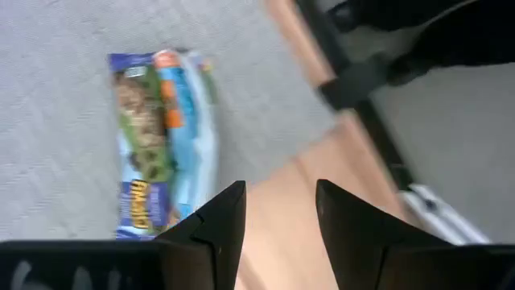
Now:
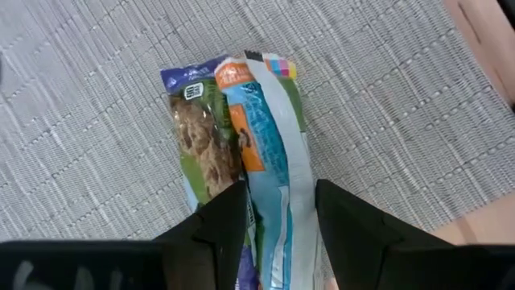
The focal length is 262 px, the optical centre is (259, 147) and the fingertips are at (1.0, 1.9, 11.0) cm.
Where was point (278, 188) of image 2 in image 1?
[192, 140]
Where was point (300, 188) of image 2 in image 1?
[207, 141]
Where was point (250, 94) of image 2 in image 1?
[178, 75]
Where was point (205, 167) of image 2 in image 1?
[139, 125]
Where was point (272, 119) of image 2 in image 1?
[193, 92]
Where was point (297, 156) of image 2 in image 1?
[208, 118]
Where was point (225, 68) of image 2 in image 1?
[160, 56]
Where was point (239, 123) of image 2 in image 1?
[167, 93]
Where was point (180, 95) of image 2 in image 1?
[122, 73]
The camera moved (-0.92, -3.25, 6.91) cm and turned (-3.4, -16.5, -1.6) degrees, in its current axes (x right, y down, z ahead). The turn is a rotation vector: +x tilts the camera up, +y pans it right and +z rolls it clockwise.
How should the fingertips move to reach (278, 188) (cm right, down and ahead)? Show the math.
In image 1: (192, 140)
Lens distortion: small
With the camera's turn undone = (192, 140) rotated by (3.4, 16.5, 1.6) degrees = (269, 124)
Disparity in y = 124 - 188 = -64 px
Pixels from centre = 124 - 147 = -23 px
Depth = (focal length * move down - pixels from centre * move ahead) / disparity = (262 * (-3.25) - (-23) * 6.91) / (-64) = (-851.5 - (-158.93)) / (-64) = -692.57 / (-64) = 10.8 cm
Right of the camera = (x - centre x) * depth / focal length = (278 - 259) * 10.8 / 262 = 0.8 cm
Down from the camera = (y - centre y) * depth / focal length = (188 - 147) * 10.8 / 262 = 1.7 cm
Offset = (right, down, depth) - fingertips = (0.8, 1.7, 10.8) - (1.0, 1.9, 11.0) = (-0.2, -0.2, -0.2) cm
Between the fingers? yes
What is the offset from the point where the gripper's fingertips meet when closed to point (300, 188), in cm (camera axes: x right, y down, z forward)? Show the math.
In image 1: (207, 141)
Lens distortion: small
With the camera's turn undone = (207, 141) rotated by (3.4, 16.5, 1.6) degrees = (284, 125)
Disparity in y = 125 - 188 = -63 px
Pixels from centre = 125 - 147 = -22 px
Depth = (focal length * move down - pixels from centre * move ahead) / disparity = (262 * (-3.25) - (-22) * 6.91) / (-63) = (-851.5 - (-152.02)) / (-63) = -699.48 / (-63) = 11.1 cm
Right of the camera = (x - centre x) * depth / focal length = (300 - 259) * 11.1 / 262 = 1.7 cm
Down from the camera = (y - centre y) * depth / focal length = (188 - 147) * 11.1 / 262 = 1.7 cm
Offset = (right, down, depth) - fingertips = (1.7, 1.7, 11.1) - (1.0, 1.9, 11.0) = (0.7, -0.2, 0.1) cm
Between the fingers? yes
